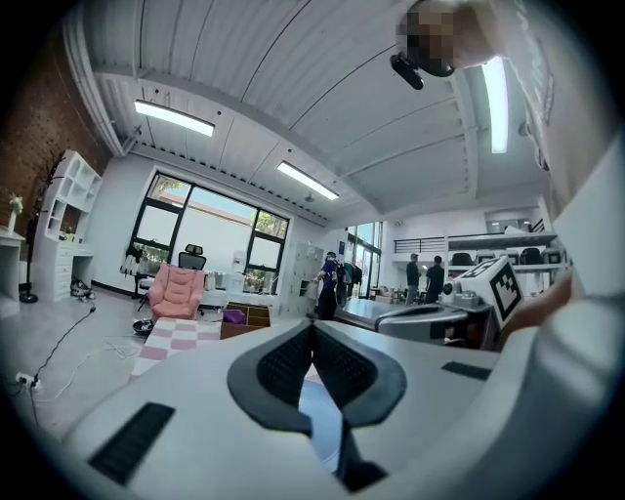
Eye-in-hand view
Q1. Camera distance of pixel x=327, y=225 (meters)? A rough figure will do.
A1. Looking through the camera, pixel x=327, y=225 is about 4.66 m away.

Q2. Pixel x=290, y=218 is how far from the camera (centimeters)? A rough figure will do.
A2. The estimated depth of pixel x=290, y=218 from the camera is 417 cm.

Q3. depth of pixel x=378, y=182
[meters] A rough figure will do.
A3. In this image, the depth of pixel x=378, y=182 is roughly 2.47 m.

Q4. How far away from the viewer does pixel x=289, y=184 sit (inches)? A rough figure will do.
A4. Looking through the camera, pixel x=289, y=184 is about 119 in away.

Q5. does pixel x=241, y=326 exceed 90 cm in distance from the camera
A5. no

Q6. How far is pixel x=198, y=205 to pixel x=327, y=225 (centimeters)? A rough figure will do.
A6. As the crow flies, pixel x=198, y=205 to pixel x=327, y=225 is 361 cm.

